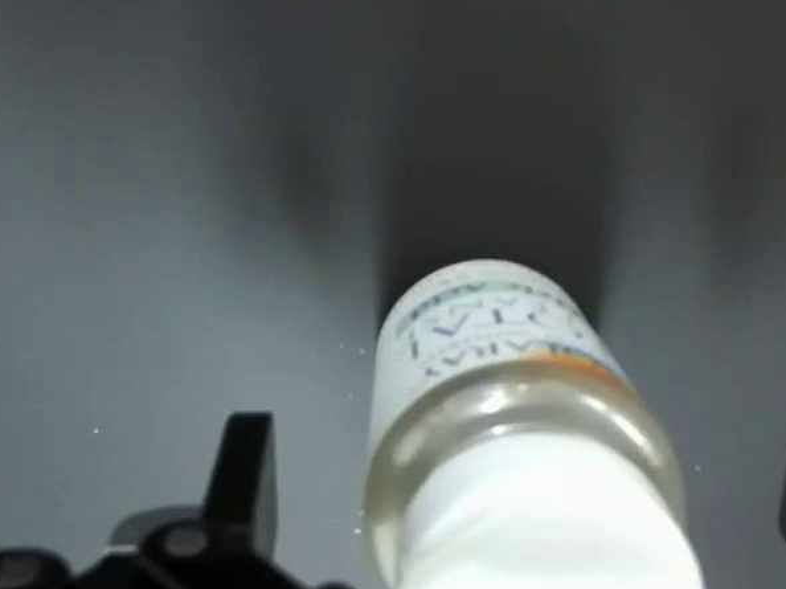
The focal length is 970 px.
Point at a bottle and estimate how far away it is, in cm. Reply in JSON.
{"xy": [524, 500], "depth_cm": 13.0}
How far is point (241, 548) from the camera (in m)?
0.114
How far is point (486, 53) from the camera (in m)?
0.207
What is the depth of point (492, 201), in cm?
21.6
